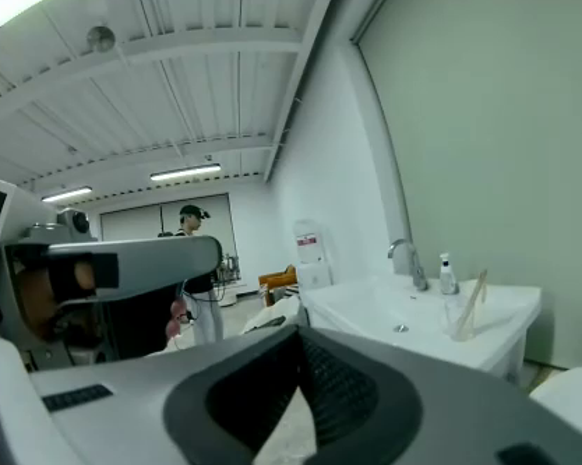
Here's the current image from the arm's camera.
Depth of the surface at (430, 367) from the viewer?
6 cm
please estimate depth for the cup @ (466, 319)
41 cm
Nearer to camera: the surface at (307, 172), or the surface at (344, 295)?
The surface at (344, 295)
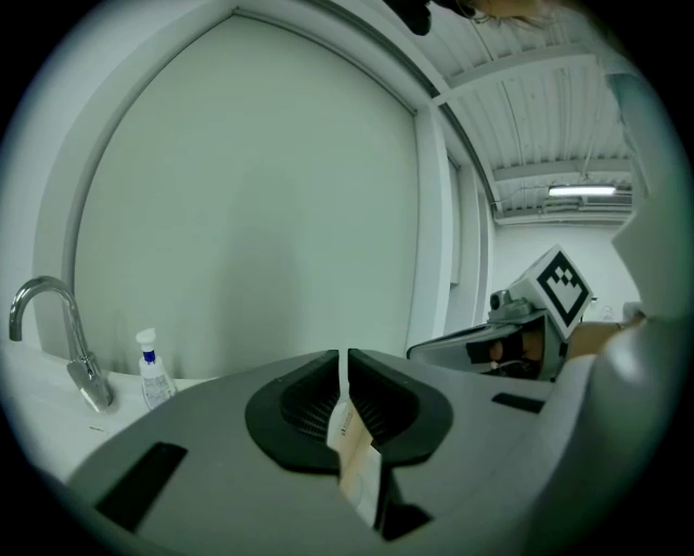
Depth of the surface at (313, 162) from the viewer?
53 cm
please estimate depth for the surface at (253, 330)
45 cm
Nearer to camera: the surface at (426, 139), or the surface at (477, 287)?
The surface at (426, 139)
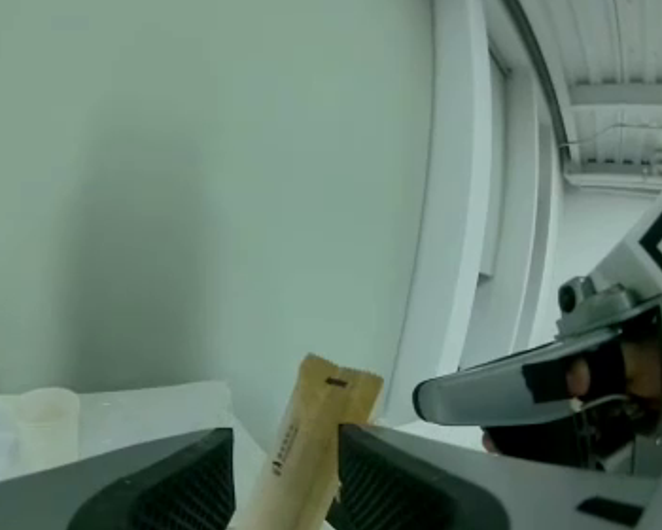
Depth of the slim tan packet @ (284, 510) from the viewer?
10 cm
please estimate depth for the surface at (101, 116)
34 cm
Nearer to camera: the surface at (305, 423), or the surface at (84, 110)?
The surface at (305, 423)
